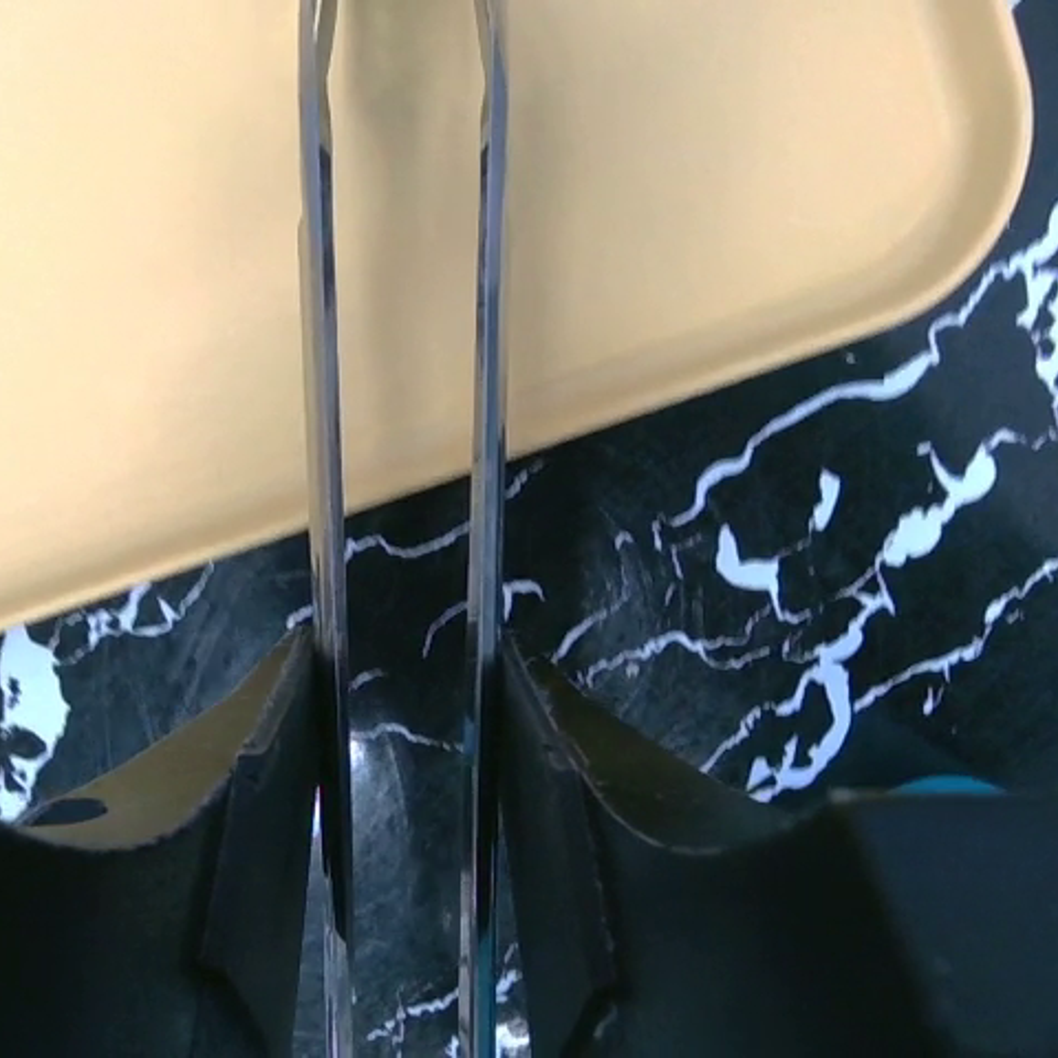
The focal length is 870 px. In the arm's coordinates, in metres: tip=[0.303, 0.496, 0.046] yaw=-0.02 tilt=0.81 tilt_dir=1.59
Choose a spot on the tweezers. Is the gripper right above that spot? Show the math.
Tweezers: pixel (488, 541)
Where the gripper would land: (413, 623)
Offset right in the image ≈ 0.015 m
Offset up in the image ≈ 0.017 m
Image right, in the arm's axes = (cos(yaw), sin(yaw)) = (cos(-0.02), sin(-0.02)) = (1.000, -0.020)
Image up, in the arm's axes = (-sin(yaw), cos(yaw)) = (0.020, 1.000)
Move = offset right × image right + offset up × image up = 0.015 × (1.000, -0.020) + 0.017 × (0.020, 1.000) = (0.015, 0.017) m
Goal = tip + move = (0.303, 0.496) + (0.015, 0.017) = (0.318, 0.513) m
Distance to move = √(0.015² + 0.017²) = 0.023 m
Lined up (within 0.02 m)? 0.023 ≥ 0.02, so no
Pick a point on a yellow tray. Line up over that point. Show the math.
Yellow tray: pixel (3, 303)
Where the gripper would land: (413, 623)
Offset right in the image ≈ -0.081 m
Offset up in the image ≈ 0.065 m
Image right, in the arm's axes = (cos(yaw), sin(yaw)) = (cos(-0.02), sin(-0.02)) = (1.000, -0.020)
Image up, in the arm's axes = (-sin(yaw), cos(yaw)) = (0.020, 1.000)
Move = offset right × image right + offset up × image up = -0.081 × (1.000, -0.020) + 0.065 × (0.020, 1.000) = (-0.080, 0.067) m
Goal = tip + move = (0.303, 0.496) + (-0.080, 0.067) = (0.223, 0.563) m
Distance to move = √((-0.080)² + 0.067²) = 0.104 m
Lined up to begin with (within 0.02 m)? 0.104 ≥ 0.02, so no
